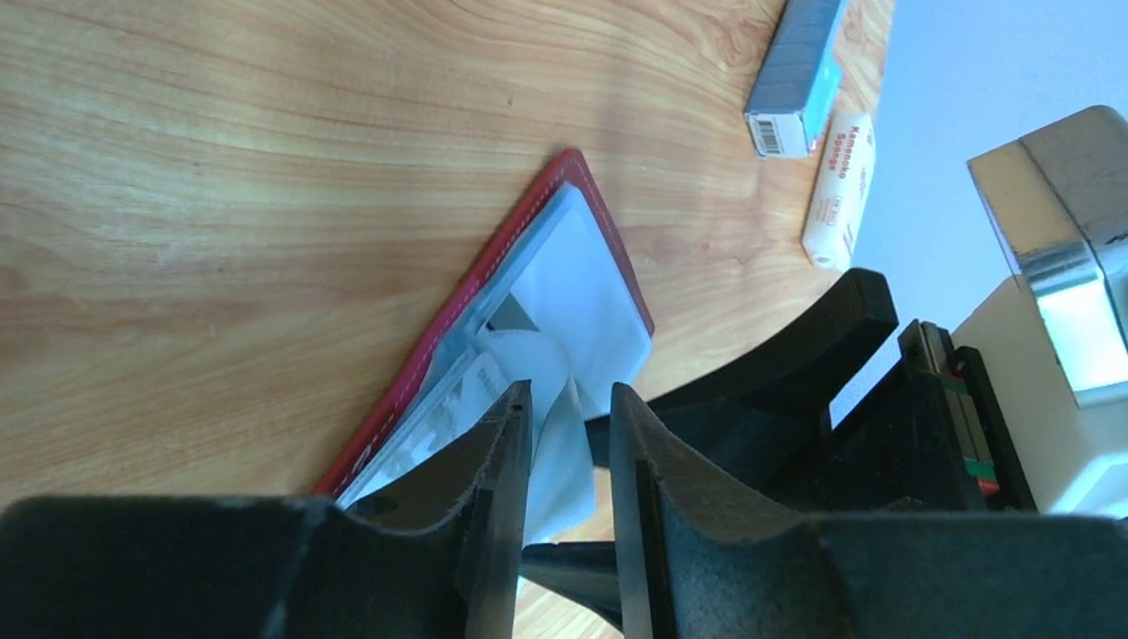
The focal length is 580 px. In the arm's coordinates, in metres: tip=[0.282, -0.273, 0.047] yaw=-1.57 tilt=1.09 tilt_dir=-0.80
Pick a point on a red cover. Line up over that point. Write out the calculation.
Red cover: pixel (565, 169)
Spot straight below the gripper: (474, 368)
Offset right in the image: about 0.046 m
Offset up in the image: about 0.058 m
Image right, in the arm's axes = (cos(yaw), sin(yaw)) = (cos(-1.57), sin(-1.57)) = (0.001, -1.000)
Image up, in the arm's axes = (-sin(yaw), cos(yaw)) = (1.000, 0.001)
Move = offset right * image right + offset up * image up = 0.046 * (0.001, -1.000) + 0.058 * (1.000, 0.001) = (0.058, -0.046) m
Target = tip + move = (0.282, -0.273) + (0.058, -0.046) = (0.340, -0.319) m
Distance to move = sqrt(0.058^2 + (-0.046)^2) = 0.074 m
Lined up before moving (within 0.02 m)? 0.074 >= 0.02, so no
